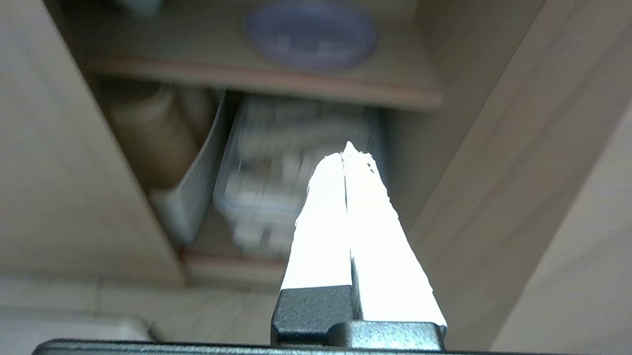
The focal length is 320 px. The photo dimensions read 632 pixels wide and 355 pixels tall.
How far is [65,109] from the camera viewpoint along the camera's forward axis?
12.84 inches

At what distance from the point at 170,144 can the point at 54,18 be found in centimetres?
32.3

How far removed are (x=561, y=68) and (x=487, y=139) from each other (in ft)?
0.32

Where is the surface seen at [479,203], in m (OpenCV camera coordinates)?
(0.169, 0.024, 0.329)

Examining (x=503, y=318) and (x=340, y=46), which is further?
(x=340, y=46)

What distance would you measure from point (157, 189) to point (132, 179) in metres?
0.17

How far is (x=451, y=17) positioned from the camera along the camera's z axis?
42.7cm

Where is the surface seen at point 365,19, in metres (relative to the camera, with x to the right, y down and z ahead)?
(0.080, -0.267, 0.525)

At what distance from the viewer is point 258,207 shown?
1.750ft

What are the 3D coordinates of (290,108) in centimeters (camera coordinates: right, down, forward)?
(-6.2, -16.2, 71.4)

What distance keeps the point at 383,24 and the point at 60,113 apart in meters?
0.50

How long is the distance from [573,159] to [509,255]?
0.336 ft

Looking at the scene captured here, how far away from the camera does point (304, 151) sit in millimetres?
630

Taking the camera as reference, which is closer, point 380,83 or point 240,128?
point 380,83

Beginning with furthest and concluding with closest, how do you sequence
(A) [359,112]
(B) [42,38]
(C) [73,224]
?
(A) [359,112]
(C) [73,224]
(B) [42,38]

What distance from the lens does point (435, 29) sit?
477 millimetres

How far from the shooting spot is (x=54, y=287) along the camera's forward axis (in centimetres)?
70.1

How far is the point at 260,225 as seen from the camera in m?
0.60

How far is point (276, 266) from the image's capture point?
0.67 metres

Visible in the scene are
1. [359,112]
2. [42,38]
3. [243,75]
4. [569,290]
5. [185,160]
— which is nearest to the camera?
[569,290]

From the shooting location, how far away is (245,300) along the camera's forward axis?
728 millimetres

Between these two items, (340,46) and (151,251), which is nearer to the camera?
(340,46)

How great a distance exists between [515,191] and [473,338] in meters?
0.17
